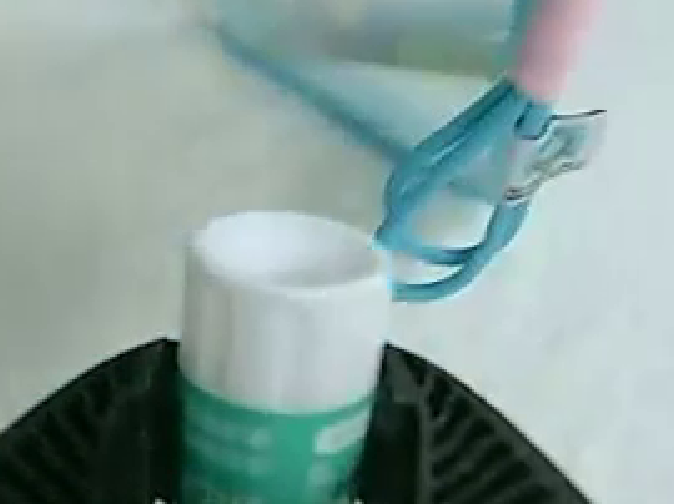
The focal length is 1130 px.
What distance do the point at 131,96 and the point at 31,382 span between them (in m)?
0.112

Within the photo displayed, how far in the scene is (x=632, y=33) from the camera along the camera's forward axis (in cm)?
43.1

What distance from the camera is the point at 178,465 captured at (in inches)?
4.88

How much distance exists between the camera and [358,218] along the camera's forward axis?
14.64 inches

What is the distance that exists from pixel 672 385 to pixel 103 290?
0.176 metres

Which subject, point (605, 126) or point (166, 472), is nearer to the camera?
point (166, 472)

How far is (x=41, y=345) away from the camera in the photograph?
0.336 metres

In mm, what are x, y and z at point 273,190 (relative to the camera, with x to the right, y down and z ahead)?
(-21, -20, 374)

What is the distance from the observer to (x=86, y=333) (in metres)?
0.339

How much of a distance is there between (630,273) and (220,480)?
0.901 feet

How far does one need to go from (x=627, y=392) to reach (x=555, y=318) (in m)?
0.031

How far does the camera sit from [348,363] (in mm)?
118

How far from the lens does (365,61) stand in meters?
0.408

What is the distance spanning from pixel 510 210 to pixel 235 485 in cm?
26.1

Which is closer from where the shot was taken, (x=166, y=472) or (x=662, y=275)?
(x=166, y=472)

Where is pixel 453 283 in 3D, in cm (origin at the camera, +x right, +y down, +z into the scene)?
(3.6, 1.0, 36.0)

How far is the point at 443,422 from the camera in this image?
11.9cm

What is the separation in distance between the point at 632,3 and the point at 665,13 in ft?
0.042

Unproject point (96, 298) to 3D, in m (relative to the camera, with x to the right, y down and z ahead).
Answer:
(-0.074, 0.014, 0.346)

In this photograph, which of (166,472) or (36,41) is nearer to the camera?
(166,472)

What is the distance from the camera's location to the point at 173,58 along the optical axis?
1.311ft
